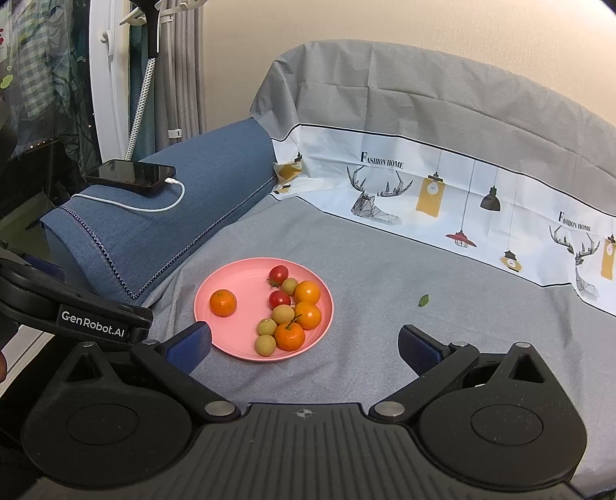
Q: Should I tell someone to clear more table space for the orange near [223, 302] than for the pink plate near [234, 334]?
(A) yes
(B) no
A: (B)
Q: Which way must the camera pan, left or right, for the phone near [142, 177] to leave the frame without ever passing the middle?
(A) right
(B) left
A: (A)
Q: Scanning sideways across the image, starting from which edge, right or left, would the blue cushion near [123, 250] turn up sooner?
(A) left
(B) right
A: (A)
